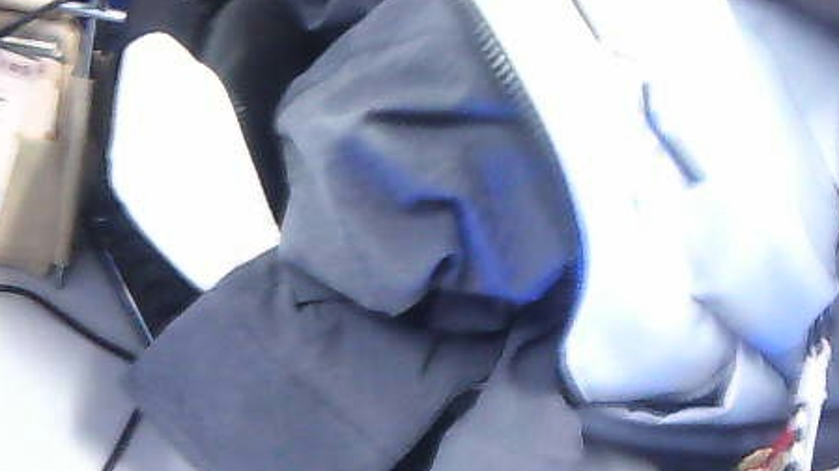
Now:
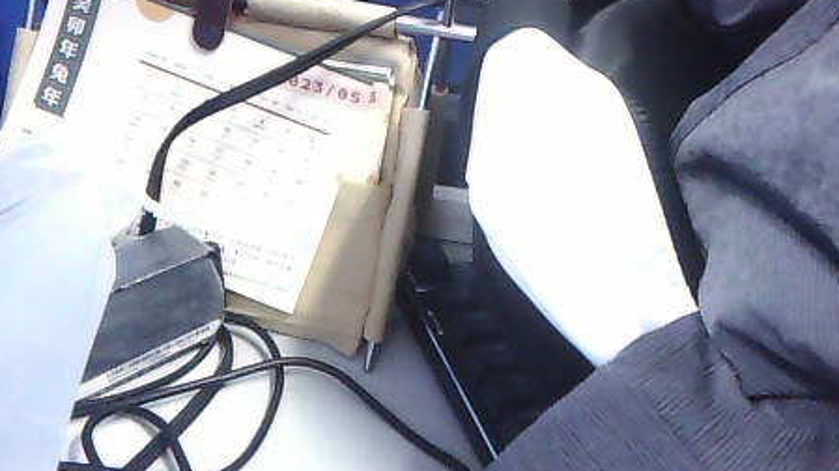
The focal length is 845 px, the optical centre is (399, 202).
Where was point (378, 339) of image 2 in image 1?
[65, 262]
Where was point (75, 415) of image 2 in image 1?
out of view
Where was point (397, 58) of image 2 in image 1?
[61, 34]
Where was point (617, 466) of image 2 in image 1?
[214, 356]
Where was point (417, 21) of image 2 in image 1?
[76, 5]
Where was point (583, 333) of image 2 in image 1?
[196, 269]
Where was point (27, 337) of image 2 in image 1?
out of view
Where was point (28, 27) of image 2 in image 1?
out of view
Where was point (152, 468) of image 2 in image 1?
out of view
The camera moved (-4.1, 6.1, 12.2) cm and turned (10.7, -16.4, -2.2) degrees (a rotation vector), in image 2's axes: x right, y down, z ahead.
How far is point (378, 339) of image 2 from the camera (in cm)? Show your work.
Same point in image 1: (65, 262)
Lens distortion: small
Without the rotation = (65, 262) rotated by (-10.7, 16.4, 2.2) degrees = (313, 408)
Disparity in y = 408 − 339 = 69 px
Pixels from centre = 408 − 202 = 206 px
Depth = (focal length × move down − pixels from centre × move ahead) / disparity = (845 × 6.1 − 206 × 12.2) / 69 = (5154.5 − 2513.2) / 69 = 2641.3 / 69 = 38.3 cm
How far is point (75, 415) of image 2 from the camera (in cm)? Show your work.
Same point in image 1: out of view, so can't triangulate
Estimated depth ≈ 33.9 cm
